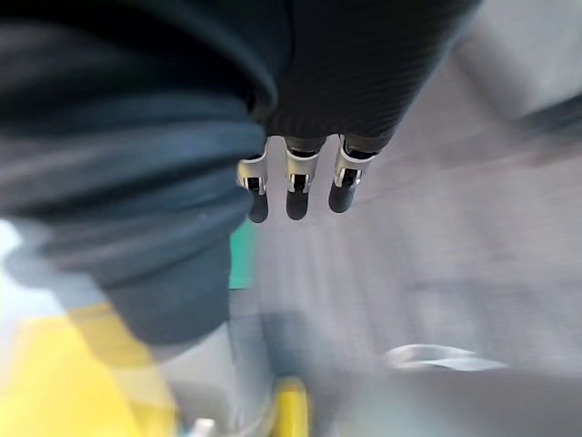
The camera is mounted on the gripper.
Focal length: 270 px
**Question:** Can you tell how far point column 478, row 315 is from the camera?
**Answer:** 18.8 inches.

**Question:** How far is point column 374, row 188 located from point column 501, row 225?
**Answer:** 10.1 inches.

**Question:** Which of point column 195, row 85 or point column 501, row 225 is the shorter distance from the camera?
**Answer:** Point column 195, row 85.

